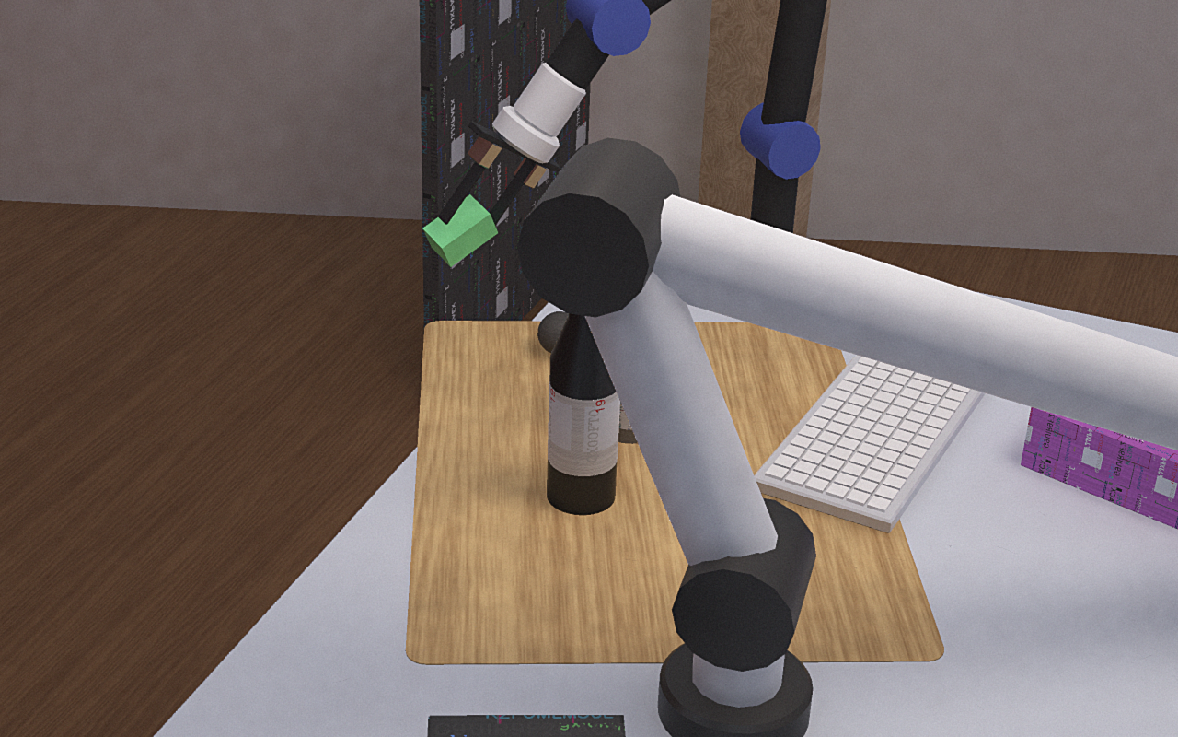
At what distance from the camera does the spot at pixel x=556, y=421 appear, in centimetres? No need to be exact.
=> 151
At what distance from the camera does the block at x=461, y=231 appear, in centimetres? No need to be exact.
=> 173
At what distance from the camera does the keyboard at x=868, y=443 appear, in centimetres? No need to be exact.
=> 163
At what distance from the camera does the bottle at x=581, y=424 appear, in centimetres? No need to be exact.
=> 149
At what distance from the camera does the spot at pixel x=604, y=314 appear, in centimetres? No need to be exact.
=> 114
